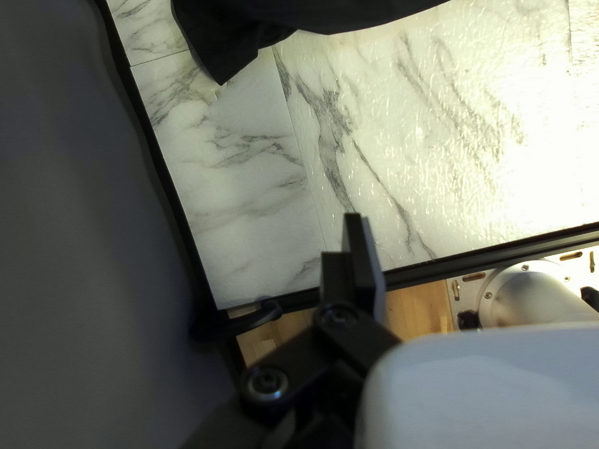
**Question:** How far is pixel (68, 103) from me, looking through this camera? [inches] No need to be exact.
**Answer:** around 16 inches

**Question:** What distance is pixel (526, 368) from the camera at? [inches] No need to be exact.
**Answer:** around 3 inches

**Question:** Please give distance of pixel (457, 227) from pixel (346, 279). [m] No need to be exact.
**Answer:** around 0.46 meters

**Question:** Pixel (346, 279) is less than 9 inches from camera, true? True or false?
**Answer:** true

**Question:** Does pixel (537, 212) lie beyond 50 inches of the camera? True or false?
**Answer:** false

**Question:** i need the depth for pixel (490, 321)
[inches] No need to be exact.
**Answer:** around 22 inches

